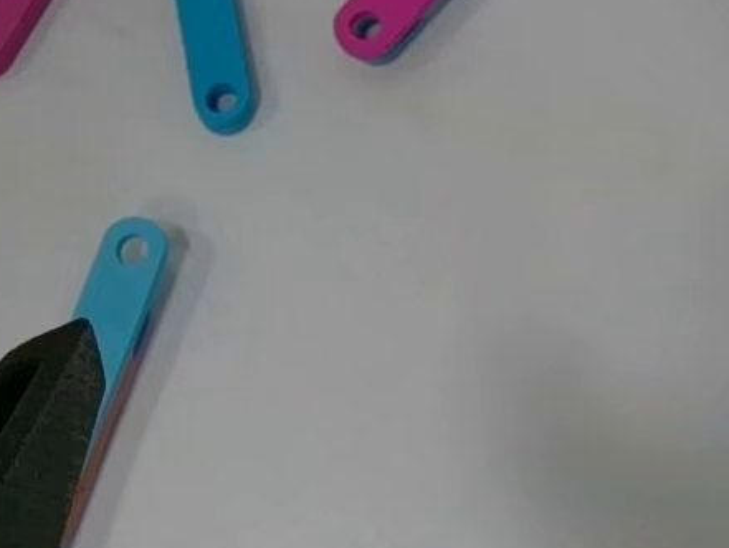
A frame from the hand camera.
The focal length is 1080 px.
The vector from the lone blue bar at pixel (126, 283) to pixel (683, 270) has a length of 0.158 m.
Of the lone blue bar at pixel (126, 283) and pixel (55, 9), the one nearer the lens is the lone blue bar at pixel (126, 283).
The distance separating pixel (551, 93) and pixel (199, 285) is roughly 0.118 m.
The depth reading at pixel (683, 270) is 0.296 m.
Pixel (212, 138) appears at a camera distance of 0.340 m.
